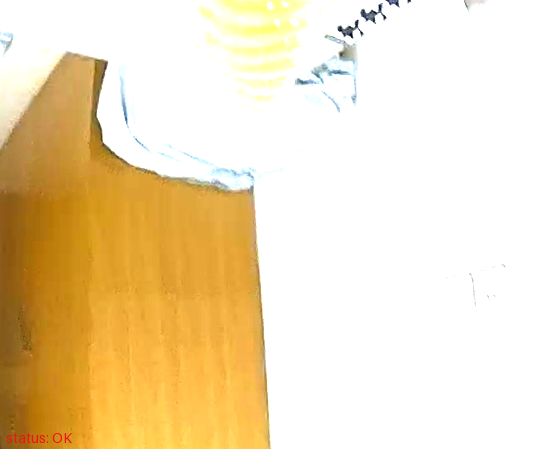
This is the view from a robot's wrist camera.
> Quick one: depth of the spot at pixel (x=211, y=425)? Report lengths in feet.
4.8 feet
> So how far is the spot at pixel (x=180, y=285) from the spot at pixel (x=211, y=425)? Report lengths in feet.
1.5 feet
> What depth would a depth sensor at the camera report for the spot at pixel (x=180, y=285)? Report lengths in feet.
4.9 feet
